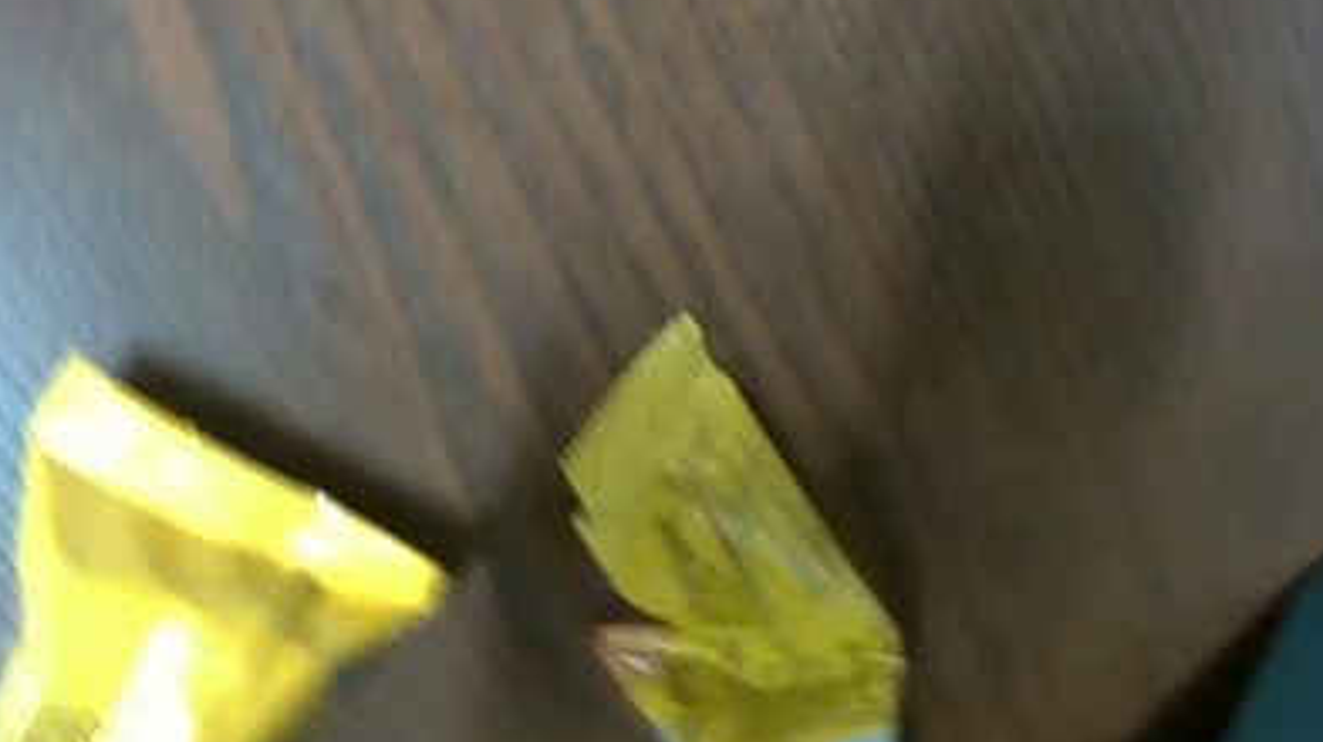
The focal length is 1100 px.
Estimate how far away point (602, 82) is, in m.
0.185
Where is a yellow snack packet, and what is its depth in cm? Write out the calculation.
Pixel: (761, 672)
Edge pixels: (652, 721), (865, 591)
Size in pixels = √((865 − 652)² + (721 − 591)²) = 250 px
Physical size ≈ 4.2 cm
Depth = focal length × physical size / size in pixels = 1100 × 4.2 / 250 = 18.5 cm
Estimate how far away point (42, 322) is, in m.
0.174
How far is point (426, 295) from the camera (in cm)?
18.5
